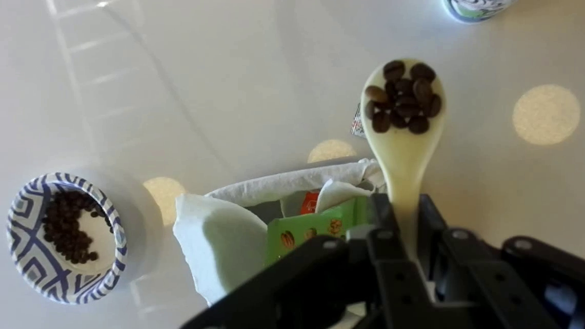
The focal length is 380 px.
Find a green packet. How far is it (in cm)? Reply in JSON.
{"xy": [290, 230], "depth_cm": 27.8}
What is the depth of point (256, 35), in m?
0.386
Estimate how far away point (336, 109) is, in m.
0.382
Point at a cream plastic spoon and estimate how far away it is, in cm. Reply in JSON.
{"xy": [402, 148], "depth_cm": 16.2}
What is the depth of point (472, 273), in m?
0.099
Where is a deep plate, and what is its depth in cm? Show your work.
Pixel: (74, 284)
Opposite edges: (45, 175), (87, 302)
Size in the image = sqrt((87 - 45)^2 + (302 - 175)^2) = 134 px
Real size ≈ 14.7 cm
Distance = focal length * real size / size in the image = 380 * 14.7 / 134 = 41.7 cm
